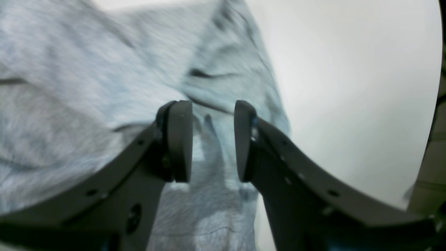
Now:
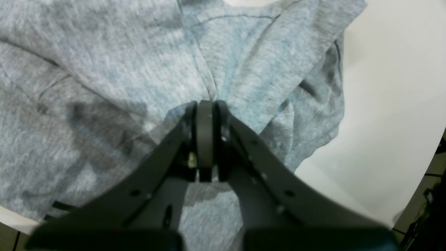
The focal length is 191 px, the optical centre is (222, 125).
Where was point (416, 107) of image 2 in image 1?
[384, 88]
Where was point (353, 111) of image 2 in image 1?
[304, 119]
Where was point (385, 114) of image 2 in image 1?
[346, 108]
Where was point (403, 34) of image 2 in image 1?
[334, 24]
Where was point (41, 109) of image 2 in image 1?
out of view
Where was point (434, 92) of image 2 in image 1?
[402, 64]
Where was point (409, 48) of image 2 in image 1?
[348, 34]
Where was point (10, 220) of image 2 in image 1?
out of view
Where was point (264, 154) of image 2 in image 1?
on the gripper
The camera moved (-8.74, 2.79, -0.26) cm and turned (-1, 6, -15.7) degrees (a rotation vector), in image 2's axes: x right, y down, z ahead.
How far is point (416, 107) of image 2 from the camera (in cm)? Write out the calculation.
In image 1: (384, 88)
Lens distortion: small
Without the rotation = (384, 88) rotated by (1, -6, 15.7) degrees = (357, 127)
Shift in x = 357 - 416 = -59 px
Pixels from centre = 357 - 222 = 135 px
Depth = (focal length · move right - pixels from centre · move ahead) / shift = (191 · (-8.74) - 135 · (-0.26)) / (-59) = (-1669.34 - (-35.1)) / (-59) = -1634.24 / (-59) = 27.7 cm
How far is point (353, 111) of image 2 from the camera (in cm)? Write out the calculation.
In image 1: (304, 119)
Lens distortion: small
Without the rotation = (304, 119) rotated by (1, -6, 15.7) degrees = (281, 135)
Shift in x = 281 - 353 = -72 px
Pixels from centre = 281 - 222 = 59 px
Depth = (focal length · move right - pixels from centre · move ahead) / shift = (191 · (-8.74) - 59 · (-0.26)) / (-72) = (-1669.34 - (-15.34)) / (-72) = -1654 / (-72) = 23.0 cm
